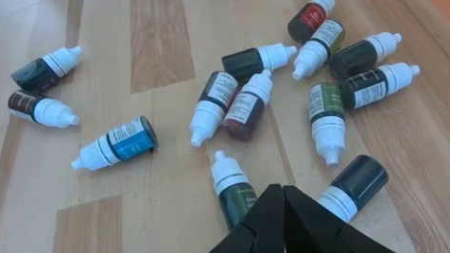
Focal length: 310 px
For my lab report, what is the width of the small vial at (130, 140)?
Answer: Around 17 mm.
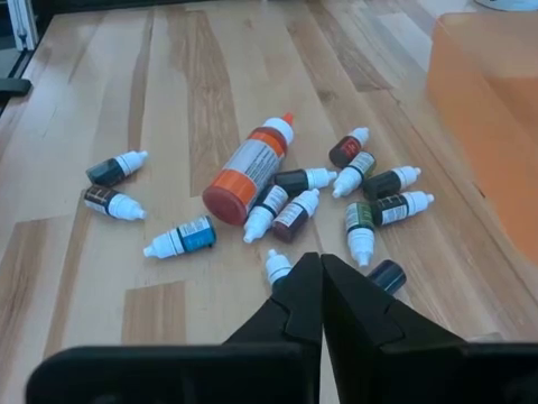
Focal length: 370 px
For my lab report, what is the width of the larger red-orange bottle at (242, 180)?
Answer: Around 32 mm.
